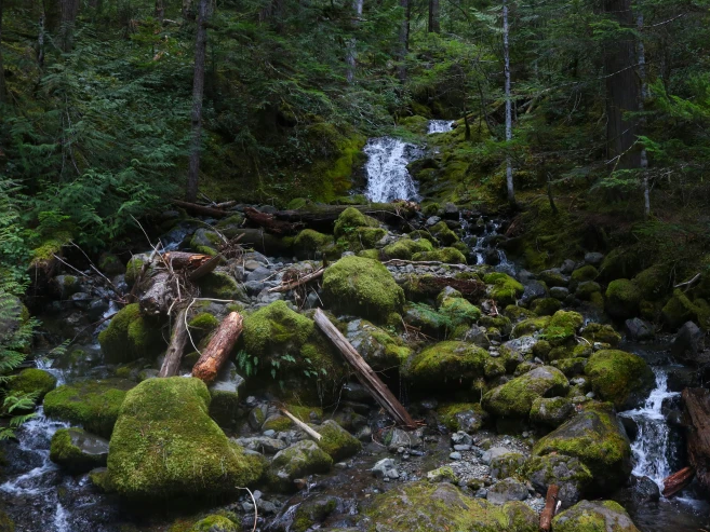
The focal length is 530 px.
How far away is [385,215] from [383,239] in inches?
87.3

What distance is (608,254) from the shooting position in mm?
11161

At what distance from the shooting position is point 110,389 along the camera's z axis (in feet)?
22.8

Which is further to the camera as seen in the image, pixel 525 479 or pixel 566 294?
pixel 566 294

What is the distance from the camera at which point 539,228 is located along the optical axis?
44.0 ft

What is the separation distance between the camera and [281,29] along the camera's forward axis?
14867 mm

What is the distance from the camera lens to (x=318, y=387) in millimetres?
7396

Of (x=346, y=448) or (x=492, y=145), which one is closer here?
(x=346, y=448)

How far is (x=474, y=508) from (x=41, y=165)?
10.9m

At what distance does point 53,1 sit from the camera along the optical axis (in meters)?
16.0

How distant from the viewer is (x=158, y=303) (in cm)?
777

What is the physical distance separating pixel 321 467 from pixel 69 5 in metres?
14.3

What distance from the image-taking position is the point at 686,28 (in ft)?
33.0

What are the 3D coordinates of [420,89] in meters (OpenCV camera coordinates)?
(3.14, -8.40, 24.74)

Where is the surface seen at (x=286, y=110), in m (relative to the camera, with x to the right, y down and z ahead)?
(-2.22, -5.10, 17.31)

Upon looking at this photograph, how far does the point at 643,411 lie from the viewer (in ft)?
23.5

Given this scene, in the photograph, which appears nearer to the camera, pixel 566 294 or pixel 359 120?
pixel 566 294

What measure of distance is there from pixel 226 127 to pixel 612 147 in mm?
10820

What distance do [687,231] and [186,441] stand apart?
7135 millimetres

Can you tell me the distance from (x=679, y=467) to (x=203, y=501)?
564cm

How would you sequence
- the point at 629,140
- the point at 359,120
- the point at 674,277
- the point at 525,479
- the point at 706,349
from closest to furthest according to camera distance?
the point at 525,479
the point at 706,349
the point at 674,277
the point at 629,140
the point at 359,120

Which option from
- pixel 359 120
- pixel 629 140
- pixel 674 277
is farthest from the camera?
pixel 359 120

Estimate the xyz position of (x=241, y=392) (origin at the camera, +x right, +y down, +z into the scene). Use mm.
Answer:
(-1519, 1700, 7138)
